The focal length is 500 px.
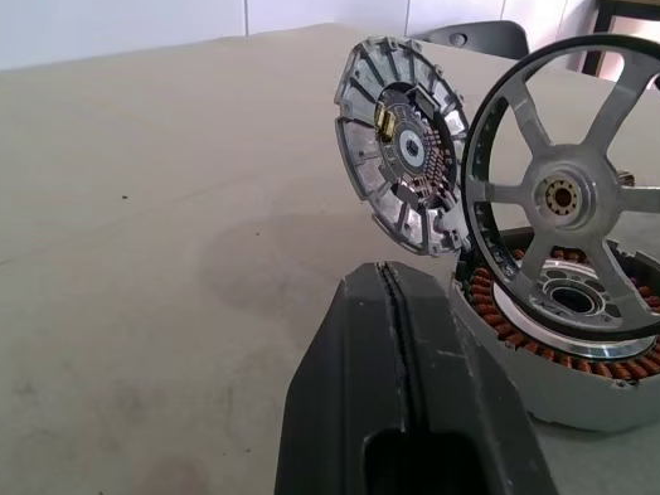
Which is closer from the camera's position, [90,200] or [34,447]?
[34,447]

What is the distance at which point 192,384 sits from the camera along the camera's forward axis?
0.175 metres

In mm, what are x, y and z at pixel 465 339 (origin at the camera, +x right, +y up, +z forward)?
(19, -13, 70)

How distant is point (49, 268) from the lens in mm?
226

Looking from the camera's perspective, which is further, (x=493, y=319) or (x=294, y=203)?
(x=294, y=203)

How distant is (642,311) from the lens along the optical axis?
15.0 centimetres

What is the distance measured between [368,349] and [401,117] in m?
0.142

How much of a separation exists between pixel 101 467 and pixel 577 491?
0.467 feet

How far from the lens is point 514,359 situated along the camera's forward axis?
16.3 cm

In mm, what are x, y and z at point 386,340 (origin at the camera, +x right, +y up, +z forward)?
(8, -13, 68)

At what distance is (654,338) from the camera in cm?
16.7

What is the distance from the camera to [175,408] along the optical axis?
0.167 metres

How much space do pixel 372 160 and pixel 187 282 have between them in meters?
0.099

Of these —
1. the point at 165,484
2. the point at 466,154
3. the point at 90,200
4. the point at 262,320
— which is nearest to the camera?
the point at 165,484

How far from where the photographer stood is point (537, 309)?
0.169m

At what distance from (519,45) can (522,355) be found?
1080mm

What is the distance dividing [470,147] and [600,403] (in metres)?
0.092

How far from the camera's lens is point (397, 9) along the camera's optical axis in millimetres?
880

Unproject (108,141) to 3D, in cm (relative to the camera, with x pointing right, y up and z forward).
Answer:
(-15.6, 7.5, 34.7)

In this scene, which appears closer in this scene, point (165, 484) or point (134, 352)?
point (165, 484)

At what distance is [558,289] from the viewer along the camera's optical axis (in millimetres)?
177

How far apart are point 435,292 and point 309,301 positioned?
140mm

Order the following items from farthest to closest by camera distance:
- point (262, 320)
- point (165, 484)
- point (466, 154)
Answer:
point (262, 320)
point (466, 154)
point (165, 484)
